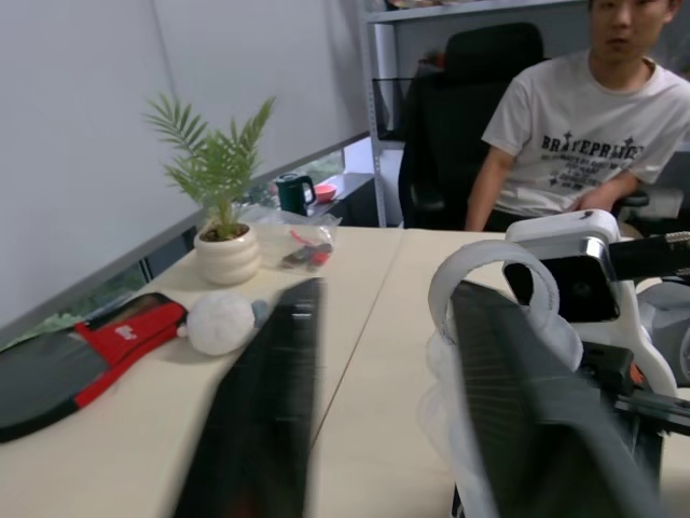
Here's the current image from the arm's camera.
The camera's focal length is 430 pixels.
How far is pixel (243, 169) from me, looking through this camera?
60.3 centimeters.

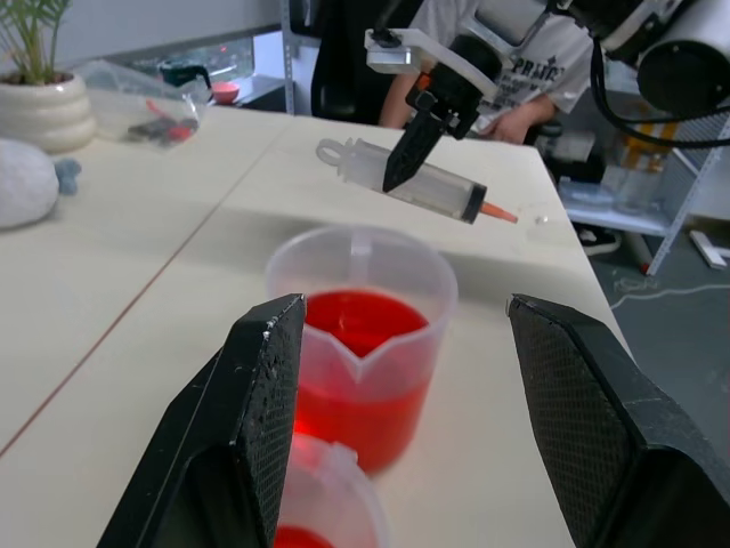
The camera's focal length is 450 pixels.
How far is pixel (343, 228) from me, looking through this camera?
24.6 centimeters.

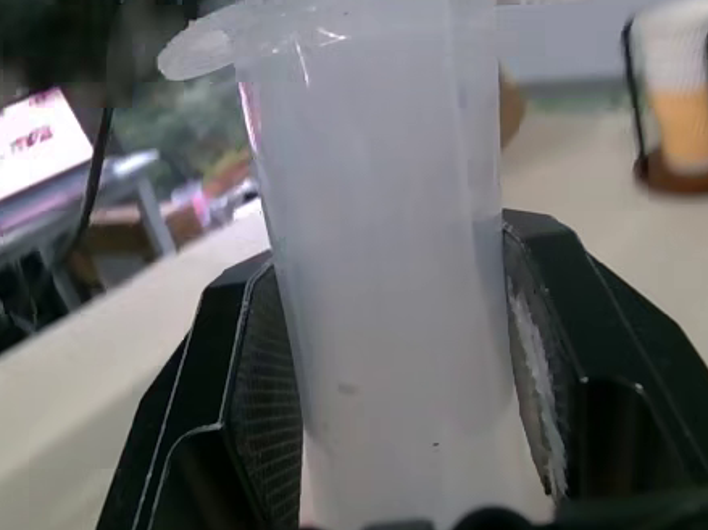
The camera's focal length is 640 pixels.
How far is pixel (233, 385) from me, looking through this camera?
6.8 centimeters.

